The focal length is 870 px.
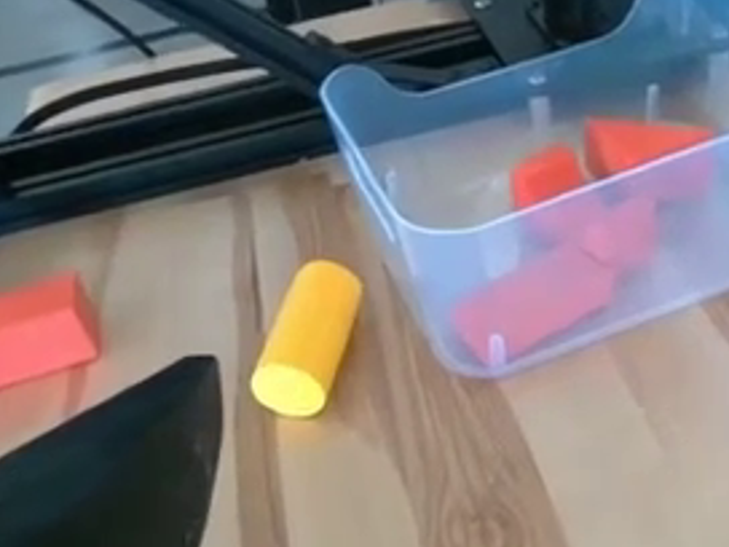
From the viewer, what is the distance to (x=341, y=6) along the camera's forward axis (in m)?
0.877

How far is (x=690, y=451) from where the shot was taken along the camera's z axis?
29.7 cm

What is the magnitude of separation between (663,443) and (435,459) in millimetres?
81

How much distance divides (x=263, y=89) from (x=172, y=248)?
0.116m

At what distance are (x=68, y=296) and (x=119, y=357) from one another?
0.035m

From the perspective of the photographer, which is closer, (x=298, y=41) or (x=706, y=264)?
(x=706, y=264)

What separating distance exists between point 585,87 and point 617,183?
0.154 m

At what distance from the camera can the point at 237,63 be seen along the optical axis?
541mm

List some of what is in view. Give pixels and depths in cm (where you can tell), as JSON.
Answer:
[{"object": "clear plastic bin", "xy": [612, 191]}, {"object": "yellow cylinder block", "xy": [306, 336], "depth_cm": 34.3}, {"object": "red rectangular block", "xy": [14, 333], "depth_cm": 37.3}]

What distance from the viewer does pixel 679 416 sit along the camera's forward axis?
30.9cm

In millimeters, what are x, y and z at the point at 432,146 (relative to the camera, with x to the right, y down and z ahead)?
(34, -63, 424)

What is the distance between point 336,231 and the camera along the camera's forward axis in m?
0.429

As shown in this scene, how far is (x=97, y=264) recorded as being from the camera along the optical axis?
0.444 metres

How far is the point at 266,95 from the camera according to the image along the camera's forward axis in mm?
499

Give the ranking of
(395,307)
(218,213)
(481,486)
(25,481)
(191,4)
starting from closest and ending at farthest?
(25,481), (481,486), (395,307), (191,4), (218,213)

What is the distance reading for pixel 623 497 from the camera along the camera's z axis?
0.289 meters

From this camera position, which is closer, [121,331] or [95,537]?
[95,537]

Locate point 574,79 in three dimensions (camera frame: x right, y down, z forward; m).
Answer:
(0.105, -0.097, 0.425)
